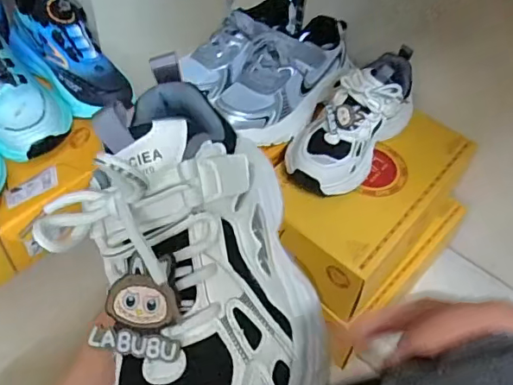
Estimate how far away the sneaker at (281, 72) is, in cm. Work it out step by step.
Opposite edges: (329, 16), (241, 134)
True span across the view ≈ 20.6 cm
Span in the image = √((329 - 241)² + (134 - 16)²) = 147 px
Focal length ≈ 500 px
Depth = focal length · true span / span in the image = 500 · 20.6 / 147 = 70.1 cm
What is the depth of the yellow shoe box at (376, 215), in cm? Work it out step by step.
Opposite edges: (451, 128), (321, 302)
True span across the view ≈ 30.4 cm
Span in the image = √((451 - 321)² + (302 - 128)²) = 217 px
Depth = focal length · true span / span in the image = 500 · 30.4 / 217 = 70.0 cm
